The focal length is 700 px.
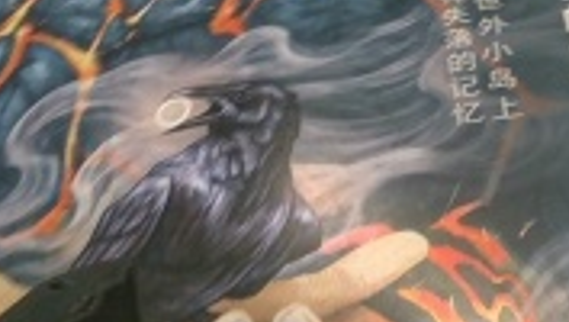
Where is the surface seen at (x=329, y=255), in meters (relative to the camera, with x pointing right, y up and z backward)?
(0.007, -0.014, -0.099)

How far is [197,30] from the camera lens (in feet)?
0.484

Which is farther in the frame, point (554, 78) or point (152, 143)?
point (152, 143)

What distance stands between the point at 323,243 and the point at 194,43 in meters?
0.061

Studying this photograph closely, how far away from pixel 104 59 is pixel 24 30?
1.17 inches

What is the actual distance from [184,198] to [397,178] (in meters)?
0.035

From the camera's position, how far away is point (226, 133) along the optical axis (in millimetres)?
123

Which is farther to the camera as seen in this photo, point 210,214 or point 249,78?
point 249,78

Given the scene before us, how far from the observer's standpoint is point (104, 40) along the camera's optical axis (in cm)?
15.7

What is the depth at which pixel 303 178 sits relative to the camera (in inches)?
4.30

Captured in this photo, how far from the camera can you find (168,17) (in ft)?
0.505

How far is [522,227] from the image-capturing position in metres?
0.093

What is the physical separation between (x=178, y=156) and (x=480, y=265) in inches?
2.21

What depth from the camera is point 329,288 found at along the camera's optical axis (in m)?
0.096

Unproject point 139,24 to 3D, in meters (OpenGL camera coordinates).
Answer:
(-0.029, 0.028, -0.157)

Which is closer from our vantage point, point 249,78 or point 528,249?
point 528,249

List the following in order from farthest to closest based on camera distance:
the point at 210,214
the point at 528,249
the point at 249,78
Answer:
the point at 249,78 > the point at 210,214 > the point at 528,249

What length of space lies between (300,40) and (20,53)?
0.219ft

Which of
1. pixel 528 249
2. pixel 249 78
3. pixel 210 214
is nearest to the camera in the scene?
pixel 528 249

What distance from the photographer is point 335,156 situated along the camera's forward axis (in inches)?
4.34

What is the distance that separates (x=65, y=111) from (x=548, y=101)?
0.298 ft

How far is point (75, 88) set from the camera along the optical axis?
5.84 inches

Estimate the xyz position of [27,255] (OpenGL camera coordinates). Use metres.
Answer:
(-0.041, -0.016, -0.119)
